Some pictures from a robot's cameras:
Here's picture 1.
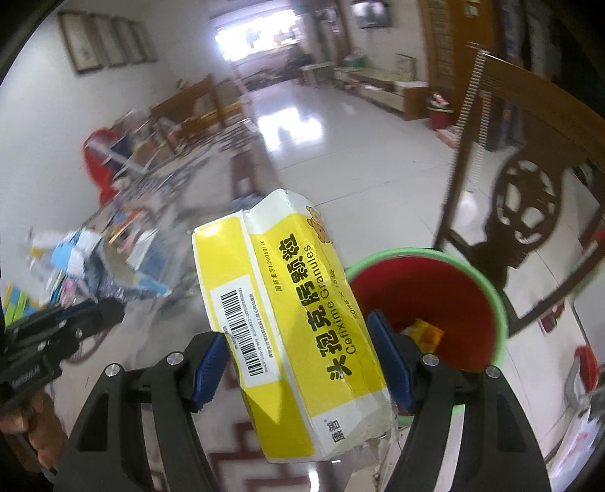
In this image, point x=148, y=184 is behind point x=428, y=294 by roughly 22 cm.
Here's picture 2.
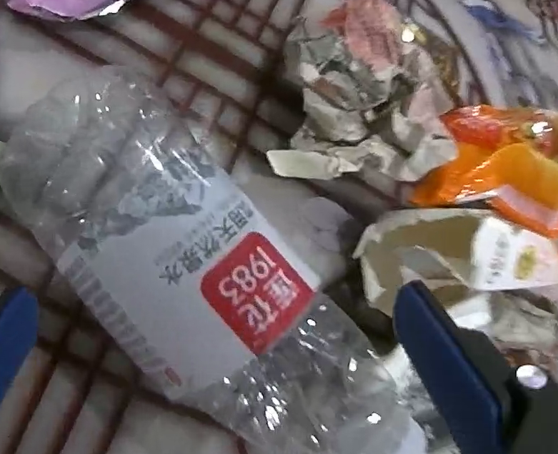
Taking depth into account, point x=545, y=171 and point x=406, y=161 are 10 cm apart.
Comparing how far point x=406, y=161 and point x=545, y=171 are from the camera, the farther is point x=545, y=171.
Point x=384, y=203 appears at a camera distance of 22 cm.
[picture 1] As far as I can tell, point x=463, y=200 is 49 cm from the camera.
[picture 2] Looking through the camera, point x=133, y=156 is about 10 cm away.
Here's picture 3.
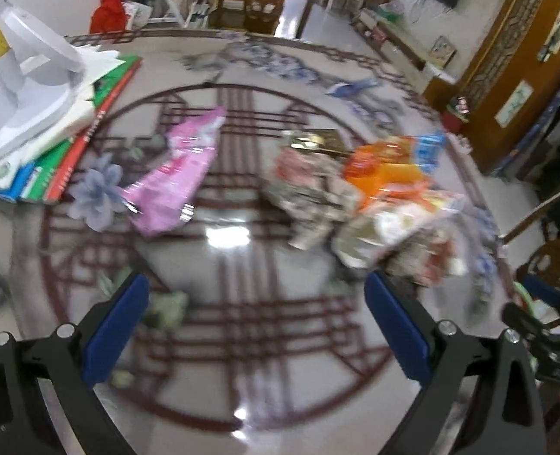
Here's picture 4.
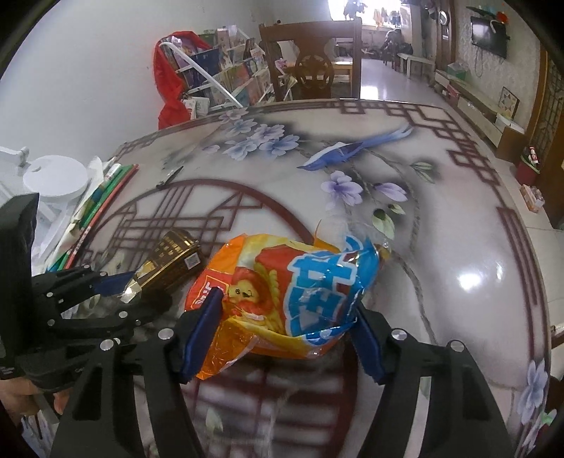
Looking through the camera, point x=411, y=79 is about 255 cm away.
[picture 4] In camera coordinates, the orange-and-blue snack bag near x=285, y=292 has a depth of 9 cm.
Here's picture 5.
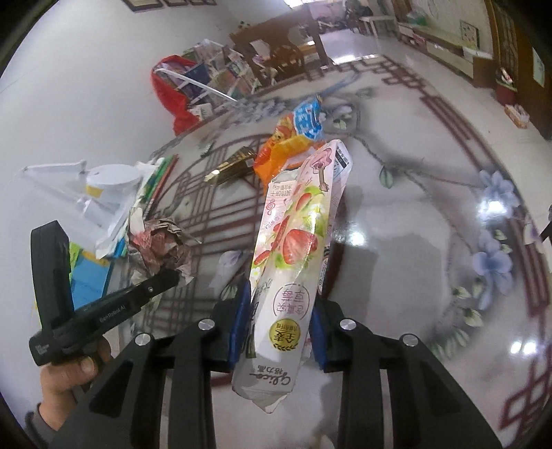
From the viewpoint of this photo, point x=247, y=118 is 44 cm away.
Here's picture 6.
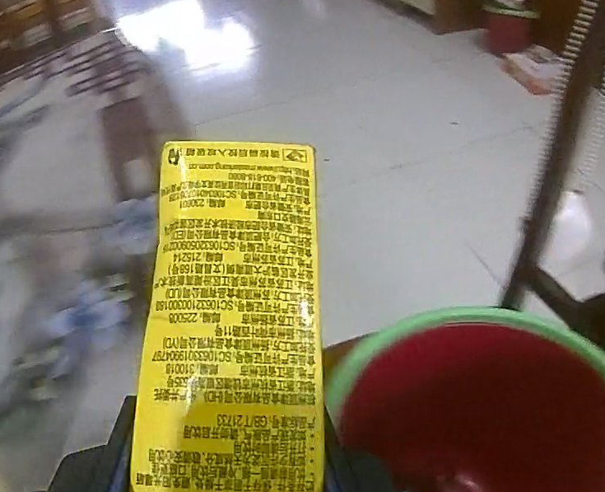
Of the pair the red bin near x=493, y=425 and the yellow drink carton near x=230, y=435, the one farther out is the red bin.
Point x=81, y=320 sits 30 cm from the camera.
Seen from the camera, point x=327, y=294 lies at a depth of 126 cm.
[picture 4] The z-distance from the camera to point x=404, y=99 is 195 cm.
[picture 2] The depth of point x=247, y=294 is 11 cm.
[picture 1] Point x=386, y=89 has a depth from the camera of 197 cm.
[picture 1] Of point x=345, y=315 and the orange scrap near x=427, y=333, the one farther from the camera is the orange scrap near x=427, y=333.
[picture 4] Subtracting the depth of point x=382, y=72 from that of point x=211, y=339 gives -269 cm.
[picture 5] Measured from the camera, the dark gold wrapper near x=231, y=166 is 30 cm away.
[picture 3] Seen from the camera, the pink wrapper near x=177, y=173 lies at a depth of 22 cm.
